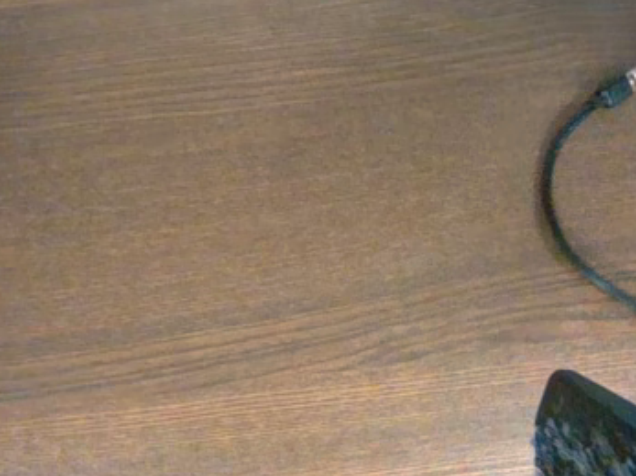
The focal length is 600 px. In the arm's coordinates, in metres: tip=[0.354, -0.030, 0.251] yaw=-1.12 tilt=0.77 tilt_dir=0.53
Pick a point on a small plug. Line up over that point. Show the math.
Small plug: at (618, 88)
Spot straight below the gripper: (293, 386)
Gap right in the picture ≈ 0.207 m
Gap up in the picture ≈ 0.182 m
Picture right, in the arm's axes = (cos(yaw), sin(yaw)) = (cos(-1.12), sin(-1.12)) = (0.436, -0.900)
Picture up, in the arm's axes = (-sin(yaw), cos(yaw)) = (0.900, 0.436)
Move = gap right * picture right + gap up * picture up = 0.207 * (0.436, -0.900) + 0.182 * (0.900, 0.436) = (0.254, -0.107) m
New position = tip + move = (0.354, -0.030) + (0.254, -0.107) = (0.608, -0.137) m
Distance to move = sqrt(0.254^2 + (-0.107)^2) = 0.276 m
Lined up already (within 0.02 m)? 0.276 >= 0.02, so no
